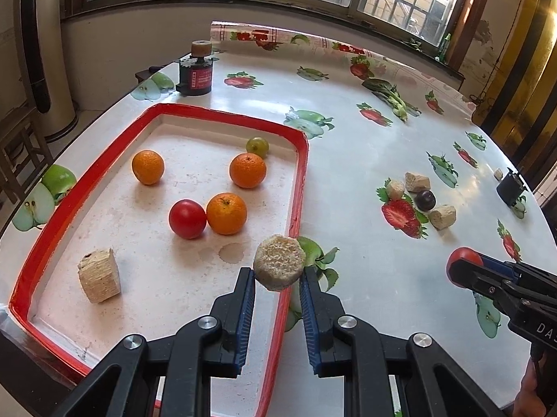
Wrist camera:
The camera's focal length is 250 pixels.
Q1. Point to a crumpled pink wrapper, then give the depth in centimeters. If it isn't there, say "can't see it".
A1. can't see it

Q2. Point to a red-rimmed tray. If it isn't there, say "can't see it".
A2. (300, 171)

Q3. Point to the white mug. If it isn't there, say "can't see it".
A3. can't see it

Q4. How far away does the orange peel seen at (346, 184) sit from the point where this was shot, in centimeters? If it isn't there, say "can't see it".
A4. can't see it

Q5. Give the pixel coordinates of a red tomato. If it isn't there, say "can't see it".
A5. (187, 218)

